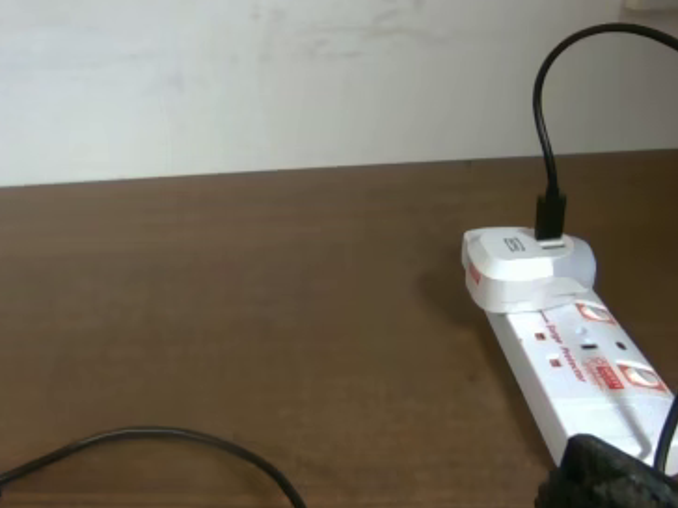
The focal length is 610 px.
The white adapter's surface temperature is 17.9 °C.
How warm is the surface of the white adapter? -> The white adapter's surface is at 17.9 °C.
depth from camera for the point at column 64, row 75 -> About 55.1 cm
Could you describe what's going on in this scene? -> A white power strip with red markings lies on a brown wooden surface, with a white adapter plugged into its far end and a black cable running up from it. Another dark cable curves across the lower left, and a pale wall stands behind. A dark object pokes in at the bottom right corner.
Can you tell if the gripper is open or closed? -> No, too little of the gripper can be seen to tell whether it is open or closed.
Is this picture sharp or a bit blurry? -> Blurry
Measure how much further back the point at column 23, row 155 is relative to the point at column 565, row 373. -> About 26.1 cm
